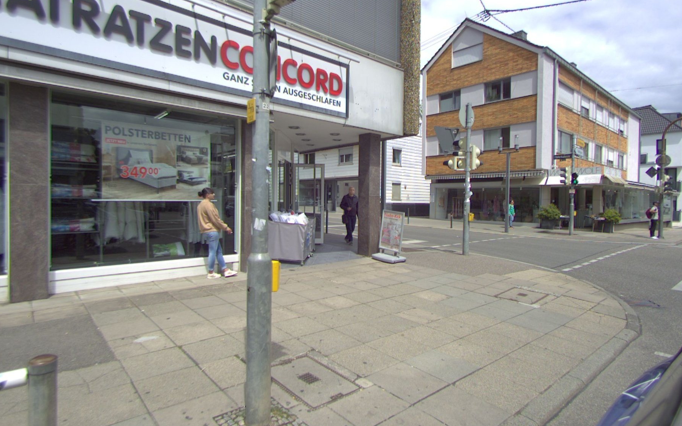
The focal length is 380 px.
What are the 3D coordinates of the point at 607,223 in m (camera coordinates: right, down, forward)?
(14.50, 0.55, 20.90)

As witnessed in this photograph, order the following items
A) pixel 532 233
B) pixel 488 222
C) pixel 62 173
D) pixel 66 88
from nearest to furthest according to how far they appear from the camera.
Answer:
pixel 66 88 → pixel 62 173 → pixel 532 233 → pixel 488 222

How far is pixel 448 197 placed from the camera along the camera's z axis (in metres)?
28.2

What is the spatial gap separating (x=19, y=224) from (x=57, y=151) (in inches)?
60.9

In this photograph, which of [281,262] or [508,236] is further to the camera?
[508,236]

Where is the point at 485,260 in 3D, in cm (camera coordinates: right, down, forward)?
(337, 107, 888)

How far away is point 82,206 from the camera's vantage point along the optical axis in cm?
588

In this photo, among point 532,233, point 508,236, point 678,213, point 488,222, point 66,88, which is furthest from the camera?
point 678,213

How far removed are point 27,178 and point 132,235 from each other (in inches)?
81.2

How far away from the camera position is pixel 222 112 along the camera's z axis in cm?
626

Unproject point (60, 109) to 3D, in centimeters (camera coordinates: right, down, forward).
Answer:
(-448, -159, 588)

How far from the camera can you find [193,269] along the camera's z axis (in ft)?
21.1

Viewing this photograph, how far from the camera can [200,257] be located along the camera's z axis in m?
6.51

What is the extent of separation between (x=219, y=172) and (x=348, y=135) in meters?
3.53

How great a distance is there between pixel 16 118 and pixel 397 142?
28.8 meters

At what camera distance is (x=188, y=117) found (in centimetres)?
785

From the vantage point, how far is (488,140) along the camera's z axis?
2390 cm

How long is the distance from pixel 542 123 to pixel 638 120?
71.3 feet

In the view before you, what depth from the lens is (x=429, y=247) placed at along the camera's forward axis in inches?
450

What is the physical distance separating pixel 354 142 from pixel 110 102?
19.8ft

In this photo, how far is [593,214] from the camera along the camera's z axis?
2125 centimetres

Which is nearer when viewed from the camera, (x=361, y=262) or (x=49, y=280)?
(x=49, y=280)

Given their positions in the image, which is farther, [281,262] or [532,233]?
[532,233]
